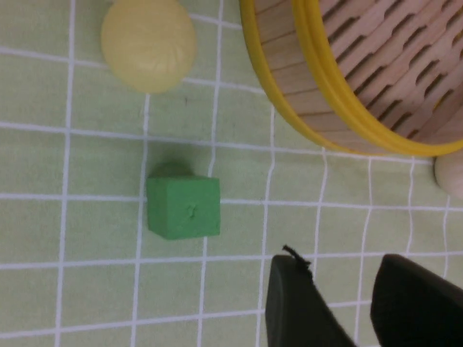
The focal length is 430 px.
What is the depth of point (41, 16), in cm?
25.1
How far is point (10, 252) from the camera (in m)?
0.250
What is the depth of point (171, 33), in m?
0.244
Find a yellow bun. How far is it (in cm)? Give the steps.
Location: (149, 48)
Endpoints: (102, 46), (196, 46)
Size in the image = 196 - 102 = 94 px
Actual size ≈ 5.5 cm
Distance from the camera = focal length * actual size / size in the image = 430 * 5.5 / 94 = 25.2 cm
